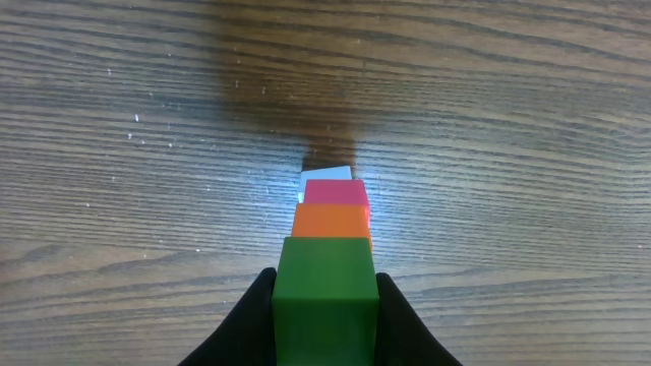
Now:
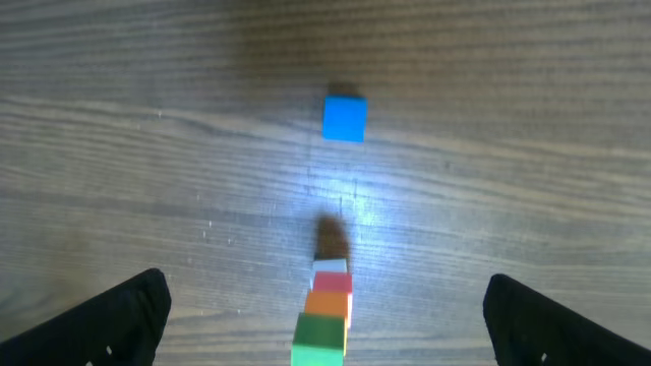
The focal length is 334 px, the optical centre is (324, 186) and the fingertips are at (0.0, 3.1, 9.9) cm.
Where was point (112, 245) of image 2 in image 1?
out of view
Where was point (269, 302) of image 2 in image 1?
[240, 235]
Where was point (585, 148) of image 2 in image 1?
out of view
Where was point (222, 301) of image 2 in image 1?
[171, 237]
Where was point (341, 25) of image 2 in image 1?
out of view
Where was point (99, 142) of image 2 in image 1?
out of view
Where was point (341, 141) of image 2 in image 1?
out of view
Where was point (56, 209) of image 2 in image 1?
out of view
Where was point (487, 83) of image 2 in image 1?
out of view
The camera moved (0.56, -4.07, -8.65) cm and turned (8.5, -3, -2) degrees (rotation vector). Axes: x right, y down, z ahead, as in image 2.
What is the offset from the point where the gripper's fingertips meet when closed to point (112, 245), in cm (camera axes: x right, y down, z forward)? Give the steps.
Match in image 1: out of view, so can't triangulate
Depth by eye ≈ 26.7 cm
Right of the camera ≈ -17.1 cm
Down from the camera ≈ 4.8 cm
Offset = (right, down, depth) - fingertips = (-17.1, 4.8, 26.7) - (0.0, 3.1, 9.9) = (-17.1, 1.7, 16.8) cm
Between the fingers? no
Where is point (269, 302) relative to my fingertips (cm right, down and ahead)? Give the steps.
Match in image 1: (240, 235)
Lens distortion: small
With the camera's turn undone = (240, 235) rotated by (-8.5, 3, 2) degrees = (253, 283)
Parallax in y = 283 - 302 = -19 px
Pixels from centre = 283 - 186 = 97 px
Depth = (focal length * move down - pixels from centre * move ahead) / parallax = (334 * (-4.07) - 97 * (-8.65)) / (-19) = (-1359.38 - (-839.05)) / (-19) = -520.33 / (-19) = 27.4 cm
Right of the camera = (x - centre x) * depth / focal length = (269 - 324) * 27.4 / 334 = -4.5 cm
Down from the camera = (y - centre y) * depth / focal length = (302 - 186) * 27.4 / 334 = 9.5 cm
Offset = (right, down, depth) - fingertips = (-4.5, 9.5, 27.4) - (0.0, 3.1, 9.9) = (-4.5, 6.4, 17.5) cm
Between the fingers? no
